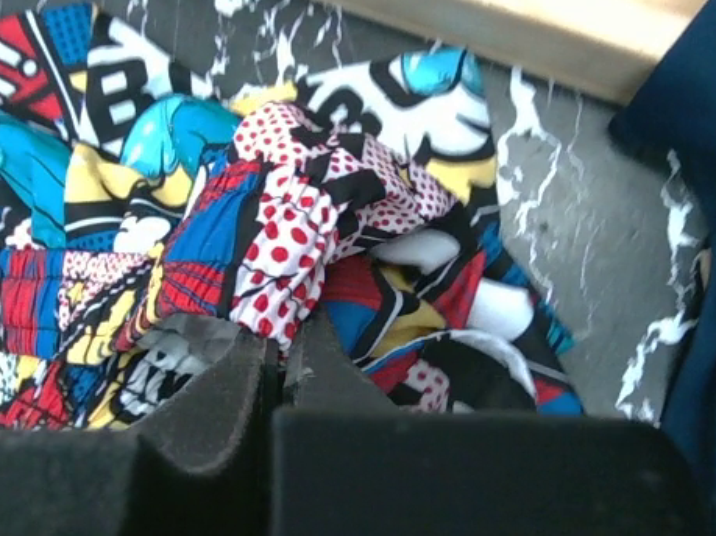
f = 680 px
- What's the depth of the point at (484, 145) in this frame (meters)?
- 0.259 meters from the camera.
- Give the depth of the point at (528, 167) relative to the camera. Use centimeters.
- The camera is 26.8 centimeters from the point at (528, 167).
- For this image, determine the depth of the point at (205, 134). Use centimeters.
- 25.5 centimeters from the camera.
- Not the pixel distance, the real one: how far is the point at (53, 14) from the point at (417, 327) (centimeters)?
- About 21.5 centimeters.
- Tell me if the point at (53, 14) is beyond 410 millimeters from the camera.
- No.
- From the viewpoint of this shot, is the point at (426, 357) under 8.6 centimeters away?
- No.
